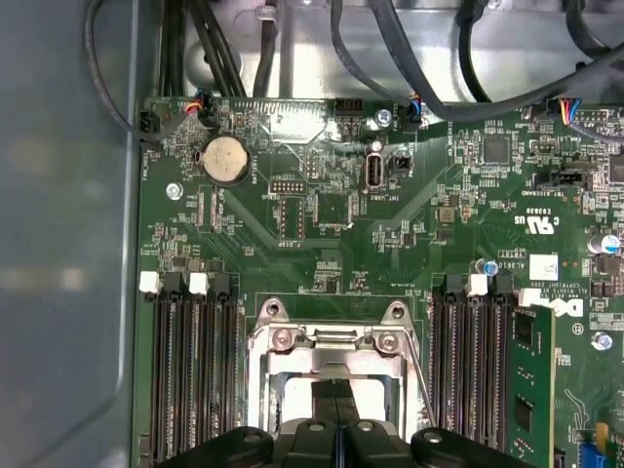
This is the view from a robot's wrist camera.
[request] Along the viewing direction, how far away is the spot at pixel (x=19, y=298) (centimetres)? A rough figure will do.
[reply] 11
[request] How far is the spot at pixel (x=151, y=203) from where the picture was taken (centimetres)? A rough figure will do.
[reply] 18
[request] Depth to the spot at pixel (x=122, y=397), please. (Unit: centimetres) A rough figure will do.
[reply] 17
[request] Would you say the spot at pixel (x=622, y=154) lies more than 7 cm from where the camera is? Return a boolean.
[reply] True
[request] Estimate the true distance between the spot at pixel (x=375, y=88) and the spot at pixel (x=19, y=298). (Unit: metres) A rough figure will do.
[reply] 0.13
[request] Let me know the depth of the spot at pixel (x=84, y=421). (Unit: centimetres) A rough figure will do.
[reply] 14
